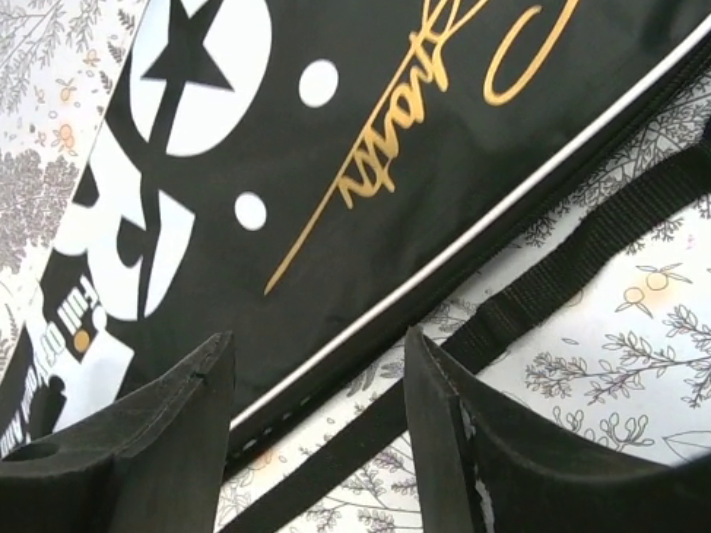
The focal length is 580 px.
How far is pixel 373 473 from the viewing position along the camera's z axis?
26.4 cm

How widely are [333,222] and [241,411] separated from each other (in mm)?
111

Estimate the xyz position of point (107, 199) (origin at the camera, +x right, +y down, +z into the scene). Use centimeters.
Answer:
(-14.6, -4.0, 33.0)

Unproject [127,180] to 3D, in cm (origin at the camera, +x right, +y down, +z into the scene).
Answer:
(-12.9, -4.9, 31.7)

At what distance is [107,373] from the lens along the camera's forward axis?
34.1 centimetres

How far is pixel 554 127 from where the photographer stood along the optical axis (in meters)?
0.207

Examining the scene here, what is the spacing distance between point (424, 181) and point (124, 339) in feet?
0.673

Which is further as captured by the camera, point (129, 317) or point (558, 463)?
point (129, 317)

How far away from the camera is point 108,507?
2.42 inches

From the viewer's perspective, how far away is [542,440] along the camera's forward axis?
0.081 metres

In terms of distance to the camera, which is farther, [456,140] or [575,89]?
[456,140]

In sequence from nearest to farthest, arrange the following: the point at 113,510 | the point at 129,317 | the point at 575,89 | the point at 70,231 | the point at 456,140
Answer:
the point at 113,510, the point at 575,89, the point at 456,140, the point at 129,317, the point at 70,231

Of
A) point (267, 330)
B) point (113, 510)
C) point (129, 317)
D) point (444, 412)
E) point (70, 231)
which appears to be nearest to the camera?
point (113, 510)

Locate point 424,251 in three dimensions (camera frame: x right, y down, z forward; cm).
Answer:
(2.8, -0.6, 23.8)

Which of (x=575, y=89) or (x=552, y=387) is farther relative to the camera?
(x=552, y=387)

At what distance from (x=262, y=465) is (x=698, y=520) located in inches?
11.01

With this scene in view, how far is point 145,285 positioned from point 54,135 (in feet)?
0.434

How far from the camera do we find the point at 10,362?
0.398 meters

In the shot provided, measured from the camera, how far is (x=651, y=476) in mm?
43

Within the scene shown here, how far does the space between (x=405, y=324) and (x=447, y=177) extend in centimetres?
6.6

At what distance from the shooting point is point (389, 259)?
9.65 inches

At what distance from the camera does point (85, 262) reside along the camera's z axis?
0.344 m

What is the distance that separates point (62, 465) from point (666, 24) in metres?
0.211
